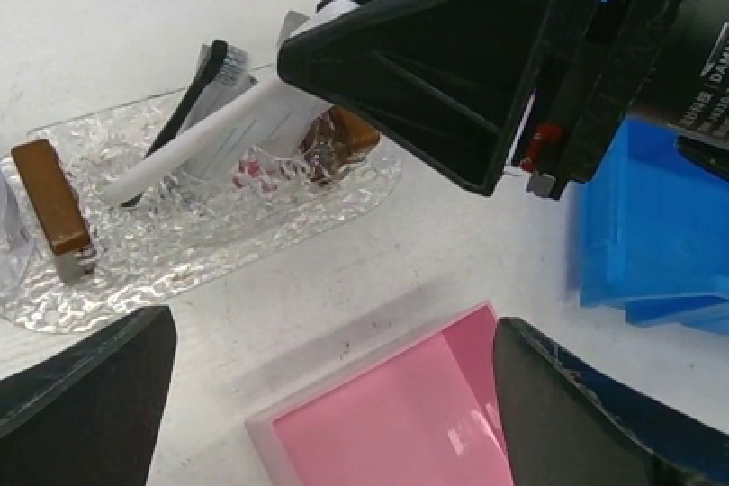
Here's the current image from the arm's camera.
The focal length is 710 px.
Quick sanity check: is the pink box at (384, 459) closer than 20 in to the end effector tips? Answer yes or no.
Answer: Yes.
